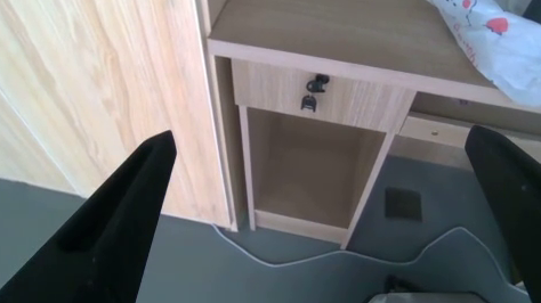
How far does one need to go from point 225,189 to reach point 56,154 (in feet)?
1.33

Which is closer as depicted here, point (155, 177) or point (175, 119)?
point (155, 177)

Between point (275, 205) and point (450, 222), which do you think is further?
point (450, 222)

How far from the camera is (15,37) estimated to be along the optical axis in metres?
0.62

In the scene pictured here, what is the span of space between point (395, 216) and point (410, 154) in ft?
0.76

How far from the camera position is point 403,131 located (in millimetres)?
623

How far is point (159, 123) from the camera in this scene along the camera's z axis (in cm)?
71.7

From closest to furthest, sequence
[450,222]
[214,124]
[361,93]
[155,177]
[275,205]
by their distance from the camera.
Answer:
[155,177], [361,93], [214,124], [275,205], [450,222]

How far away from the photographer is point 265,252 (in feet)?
3.46

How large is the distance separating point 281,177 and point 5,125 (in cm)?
66.5

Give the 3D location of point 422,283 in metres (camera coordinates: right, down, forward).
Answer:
(0.415, 0.360, 1.001)

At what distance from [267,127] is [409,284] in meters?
0.57

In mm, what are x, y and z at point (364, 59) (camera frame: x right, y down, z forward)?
(133, -130, 530)

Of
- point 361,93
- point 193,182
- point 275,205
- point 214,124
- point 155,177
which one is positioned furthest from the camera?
point 275,205

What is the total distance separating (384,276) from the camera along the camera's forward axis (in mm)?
1014

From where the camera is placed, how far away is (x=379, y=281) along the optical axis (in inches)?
39.50

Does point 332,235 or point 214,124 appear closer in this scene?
point 214,124

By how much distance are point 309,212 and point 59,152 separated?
2.040 feet

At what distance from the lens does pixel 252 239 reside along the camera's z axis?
42.36 inches

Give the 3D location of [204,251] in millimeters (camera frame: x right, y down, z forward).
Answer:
(-185, 282, 1056)

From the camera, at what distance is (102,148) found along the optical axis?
82.6 centimetres

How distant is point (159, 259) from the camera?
104.3 centimetres

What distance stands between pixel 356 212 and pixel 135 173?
0.82 m
